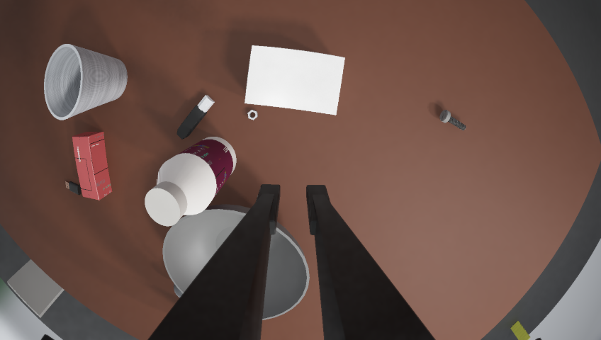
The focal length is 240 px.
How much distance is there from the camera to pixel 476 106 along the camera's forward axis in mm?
249

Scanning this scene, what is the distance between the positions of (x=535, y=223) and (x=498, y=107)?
29.2cm

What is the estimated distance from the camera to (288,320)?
359 millimetres

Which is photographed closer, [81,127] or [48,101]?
[48,101]

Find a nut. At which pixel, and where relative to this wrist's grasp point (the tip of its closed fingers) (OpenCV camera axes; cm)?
(249, 115), offset (-5.0, -6.9, 11.0)

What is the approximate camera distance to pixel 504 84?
0.238 meters

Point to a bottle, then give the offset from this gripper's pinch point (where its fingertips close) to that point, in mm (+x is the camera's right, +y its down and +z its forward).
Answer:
(190, 180), offset (-79, -3, 30)

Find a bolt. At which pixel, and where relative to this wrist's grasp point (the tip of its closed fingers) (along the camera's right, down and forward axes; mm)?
[452,120], offset (186, -70, 107)

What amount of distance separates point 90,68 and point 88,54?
0.017 meters

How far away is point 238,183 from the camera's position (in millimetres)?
277

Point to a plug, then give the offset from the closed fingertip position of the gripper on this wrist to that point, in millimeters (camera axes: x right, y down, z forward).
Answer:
(194, 117), offset (-111, -68, 102)

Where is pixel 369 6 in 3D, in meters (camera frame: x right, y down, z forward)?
(0.076, -0.179, 0.214)

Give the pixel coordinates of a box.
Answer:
(92, 164)

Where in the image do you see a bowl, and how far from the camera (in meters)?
(210, 234), 0.294 meters

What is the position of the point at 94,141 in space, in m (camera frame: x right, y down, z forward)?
(-0.270, -0.038, 0.234)

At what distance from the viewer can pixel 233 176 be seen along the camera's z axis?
274 mm

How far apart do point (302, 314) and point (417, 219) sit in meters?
0.241

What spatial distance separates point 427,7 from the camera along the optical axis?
21.2cm

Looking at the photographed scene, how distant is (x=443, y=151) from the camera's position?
26.8 cm

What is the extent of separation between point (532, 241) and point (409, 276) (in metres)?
0.327

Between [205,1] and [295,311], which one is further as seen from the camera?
[295,311]

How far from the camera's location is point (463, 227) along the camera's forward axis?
30.7 cm

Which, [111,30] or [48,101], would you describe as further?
[111,30]
